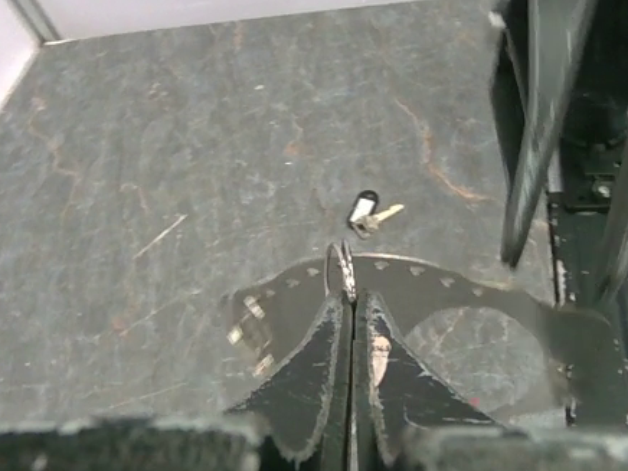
Estimate the distance between the camera and the point at 213,68. Use millimetres. Format: JSON
Answer: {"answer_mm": 819}
Which is farther out, the point at 356,2 or the point at 353,182? Format: JSON
Answer: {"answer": "point at 356,2"}
I'd like the distance from the camera to the point at 87,222. Use millimetres. Format: JSON
Answer: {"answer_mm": 702}
how far away is the point at 440,111 from the camera in this shot
Use millimetres. Format: JSON
Answer: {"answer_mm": 673}
How far apart, point to point, are the point at 213,68 and the point at 10,124? Use millimetres. Format: JSON
Answer: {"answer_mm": 283}
